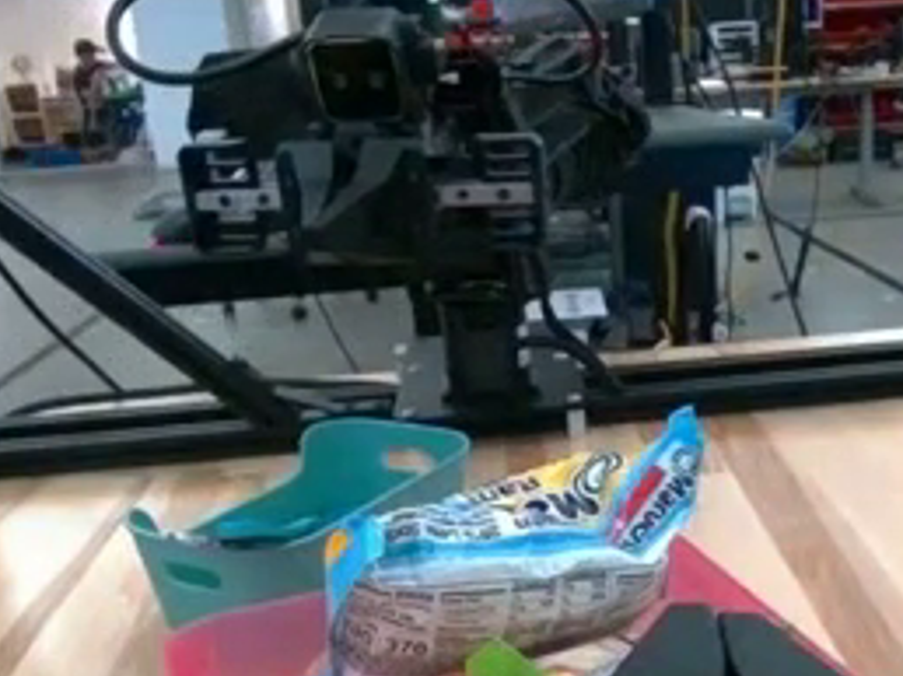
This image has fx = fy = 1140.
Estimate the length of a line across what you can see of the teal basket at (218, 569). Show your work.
Physical size ≈ 16.8 cm
Edges: (152, 583), (466, 437)
Apparent size = sqrt((466 - 152)^2 + (583 - 437)^2) = 346 px
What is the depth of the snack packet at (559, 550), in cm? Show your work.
Physical size ≈ 11.4 cm
Edges: (330, 628), (691, 506)
Apparent size = sqrt((691 - 330)^2 + (628 - 506)^2) = 381 px
Depth = focal length * physical size / apparent size = 1140 * 11.4 / 381 = 34.1 cm
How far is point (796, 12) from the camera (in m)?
4.871
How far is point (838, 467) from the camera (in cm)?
67.0
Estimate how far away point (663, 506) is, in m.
0.353
